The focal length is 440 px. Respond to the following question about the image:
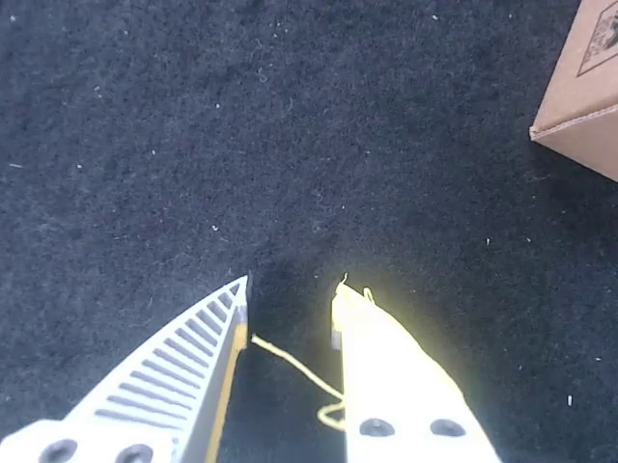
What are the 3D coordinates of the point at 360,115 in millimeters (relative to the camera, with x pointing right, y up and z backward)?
(20, 36, -141)

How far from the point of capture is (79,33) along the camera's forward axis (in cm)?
13.5

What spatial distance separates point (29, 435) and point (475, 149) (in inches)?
5.46

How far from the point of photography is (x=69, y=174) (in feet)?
0.436

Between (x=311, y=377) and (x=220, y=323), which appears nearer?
(x=220, y=323)

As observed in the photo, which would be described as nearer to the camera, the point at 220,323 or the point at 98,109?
the point at 220,323

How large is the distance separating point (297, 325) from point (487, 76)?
10.3 cm

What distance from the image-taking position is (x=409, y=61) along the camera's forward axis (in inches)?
5.68

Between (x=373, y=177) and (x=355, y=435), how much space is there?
0.085 meters

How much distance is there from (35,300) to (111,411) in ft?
0.232

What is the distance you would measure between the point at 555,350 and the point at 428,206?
62mm

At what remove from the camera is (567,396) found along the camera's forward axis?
0.466 ft

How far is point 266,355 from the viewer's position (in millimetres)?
135

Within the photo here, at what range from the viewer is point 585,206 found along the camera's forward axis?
0.147 meters

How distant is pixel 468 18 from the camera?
5.77 inches

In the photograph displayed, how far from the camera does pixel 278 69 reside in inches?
5.51

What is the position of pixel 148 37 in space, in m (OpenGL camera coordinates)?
(-0.046, 0.059, -0.137)

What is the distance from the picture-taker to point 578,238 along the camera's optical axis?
0.479ft

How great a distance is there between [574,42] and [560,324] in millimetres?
91

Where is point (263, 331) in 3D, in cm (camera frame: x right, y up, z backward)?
(-1.1, -3.3, -13.5)

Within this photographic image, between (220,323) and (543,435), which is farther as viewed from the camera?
(543,435)
